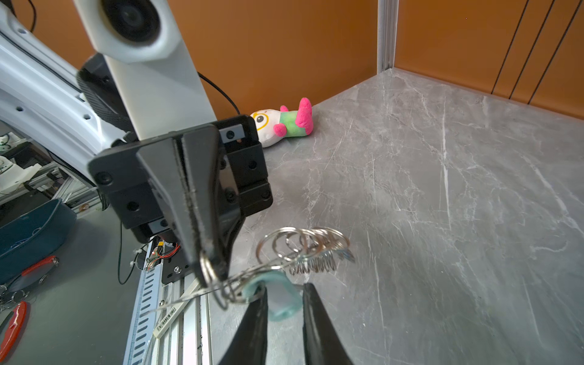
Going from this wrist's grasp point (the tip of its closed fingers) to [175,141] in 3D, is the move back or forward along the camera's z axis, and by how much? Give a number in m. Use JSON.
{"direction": "forward", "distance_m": 0.021}

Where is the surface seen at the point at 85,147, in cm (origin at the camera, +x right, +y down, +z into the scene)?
(-24.6, -3.5, 25.2)

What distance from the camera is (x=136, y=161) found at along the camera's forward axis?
11.5 cm

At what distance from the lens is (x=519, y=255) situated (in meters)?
0.257

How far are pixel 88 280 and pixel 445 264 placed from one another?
661mm

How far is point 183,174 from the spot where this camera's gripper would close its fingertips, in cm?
7.1

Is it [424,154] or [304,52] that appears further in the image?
[304,52]

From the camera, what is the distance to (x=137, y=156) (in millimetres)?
109

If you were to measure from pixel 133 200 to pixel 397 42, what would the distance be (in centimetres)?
84.2

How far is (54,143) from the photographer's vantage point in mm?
270

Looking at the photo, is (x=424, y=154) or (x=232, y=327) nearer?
(x=232, y=327)

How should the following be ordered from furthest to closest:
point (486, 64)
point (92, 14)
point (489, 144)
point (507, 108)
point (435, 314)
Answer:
point (486, 64) → point (507, 108) → point (489, 144) → point (435, 314) → point (92, 14)

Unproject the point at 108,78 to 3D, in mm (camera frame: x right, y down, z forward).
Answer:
(-139, -73, 160)

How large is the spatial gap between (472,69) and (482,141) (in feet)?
0.819

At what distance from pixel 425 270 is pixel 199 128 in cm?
31.9

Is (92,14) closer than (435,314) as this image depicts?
Yes

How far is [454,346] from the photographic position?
8.68 inches

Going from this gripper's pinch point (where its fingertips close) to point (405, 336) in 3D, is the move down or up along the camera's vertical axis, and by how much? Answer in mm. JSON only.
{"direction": "down", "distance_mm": 120}

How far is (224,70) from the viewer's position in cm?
58.8

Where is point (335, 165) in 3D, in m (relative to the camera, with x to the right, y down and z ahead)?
(0.111, -0.027, 0.459)

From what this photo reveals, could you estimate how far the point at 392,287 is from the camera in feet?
0.896

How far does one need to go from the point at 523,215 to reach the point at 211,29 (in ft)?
2.321

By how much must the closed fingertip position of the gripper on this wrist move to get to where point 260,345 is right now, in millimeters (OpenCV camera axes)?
(-9, 1, -27)

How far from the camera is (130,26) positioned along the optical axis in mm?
91

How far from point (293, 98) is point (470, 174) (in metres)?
0.522

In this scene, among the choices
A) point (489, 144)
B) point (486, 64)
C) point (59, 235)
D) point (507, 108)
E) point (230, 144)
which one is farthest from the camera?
point (59, 235)

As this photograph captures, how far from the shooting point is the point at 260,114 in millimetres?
545
